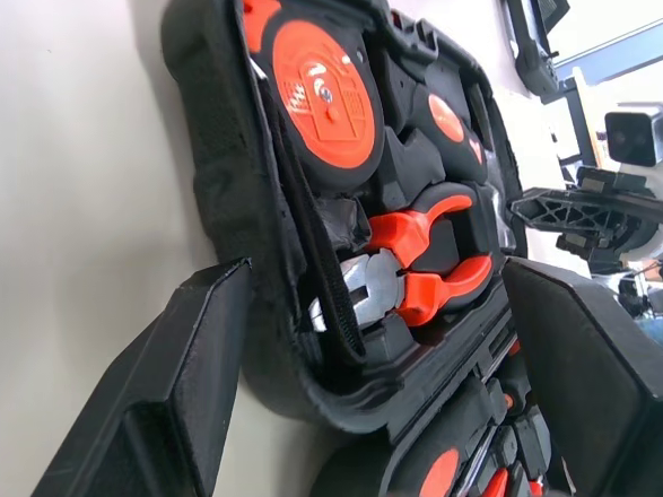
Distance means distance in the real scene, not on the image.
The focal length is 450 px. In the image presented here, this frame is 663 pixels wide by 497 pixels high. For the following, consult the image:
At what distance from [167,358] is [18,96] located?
2.76 inches

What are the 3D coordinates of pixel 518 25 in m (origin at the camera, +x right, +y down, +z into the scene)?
(0.250, -0.299, 0.583)

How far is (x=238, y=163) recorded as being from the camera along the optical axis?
0.109 meters

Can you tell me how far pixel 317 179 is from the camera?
0.427 feet

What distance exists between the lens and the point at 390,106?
0.584 ft

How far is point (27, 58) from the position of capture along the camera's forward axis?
0.097 meters

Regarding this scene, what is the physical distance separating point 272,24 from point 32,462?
0.116 meters

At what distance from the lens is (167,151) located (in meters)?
0.120

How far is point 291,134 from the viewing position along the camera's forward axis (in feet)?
0.393

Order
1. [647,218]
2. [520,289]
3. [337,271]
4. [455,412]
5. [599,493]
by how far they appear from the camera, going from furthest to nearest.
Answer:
[647,218] > [455,412] > [337,271] > [520,289] > [599,493]

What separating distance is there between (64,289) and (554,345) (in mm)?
97

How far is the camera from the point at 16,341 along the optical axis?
8.3 cm

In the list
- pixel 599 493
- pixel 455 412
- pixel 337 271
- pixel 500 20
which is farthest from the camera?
pixel 500 20

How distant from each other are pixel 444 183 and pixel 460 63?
3.84 inches

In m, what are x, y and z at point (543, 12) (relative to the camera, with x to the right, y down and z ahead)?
(0.306, -0.340, 0.628)

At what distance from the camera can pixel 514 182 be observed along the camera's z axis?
0.291 meters

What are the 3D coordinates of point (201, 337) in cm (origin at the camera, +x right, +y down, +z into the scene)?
(-2.1, 1.4, 7.1)

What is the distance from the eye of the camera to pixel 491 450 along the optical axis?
0.645ft

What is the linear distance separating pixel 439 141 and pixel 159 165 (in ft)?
0.438

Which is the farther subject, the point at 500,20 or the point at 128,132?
the point at 500,20

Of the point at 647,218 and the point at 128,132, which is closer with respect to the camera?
the point at 128,132

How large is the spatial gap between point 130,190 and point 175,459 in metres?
0.068

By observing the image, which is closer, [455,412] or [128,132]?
[128,132]
